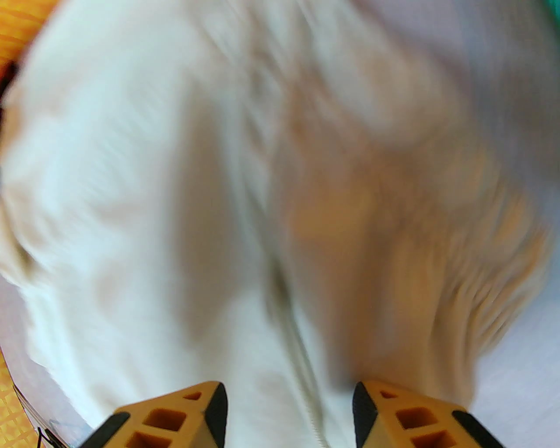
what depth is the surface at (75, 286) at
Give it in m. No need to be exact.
Roughly 0.17 m.
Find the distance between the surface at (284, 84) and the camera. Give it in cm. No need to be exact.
Maybe 11 cm.
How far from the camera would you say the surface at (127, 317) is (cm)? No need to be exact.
The depth is 15 cm.
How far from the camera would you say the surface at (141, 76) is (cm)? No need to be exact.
About 14 cm.
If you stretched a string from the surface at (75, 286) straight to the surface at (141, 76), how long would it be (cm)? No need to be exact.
About 15 cm, straight-line.
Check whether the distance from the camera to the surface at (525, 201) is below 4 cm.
no
